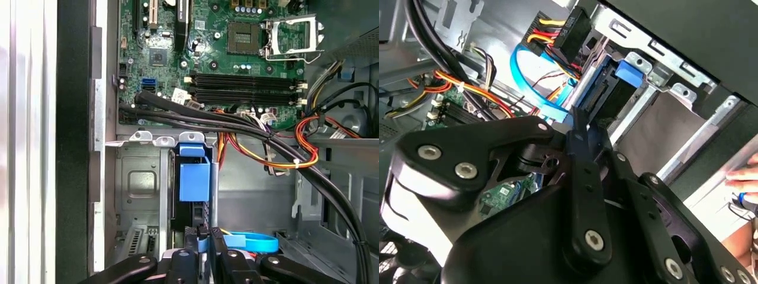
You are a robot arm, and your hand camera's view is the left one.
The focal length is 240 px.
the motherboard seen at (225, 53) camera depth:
30.4 cm
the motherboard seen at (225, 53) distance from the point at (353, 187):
21.2 cm
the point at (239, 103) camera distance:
28.7 cm
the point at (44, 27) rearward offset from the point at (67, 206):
15.9 cm
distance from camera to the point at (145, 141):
15.7 cm
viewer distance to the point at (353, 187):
23.1 cm
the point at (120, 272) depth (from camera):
9.3 cm
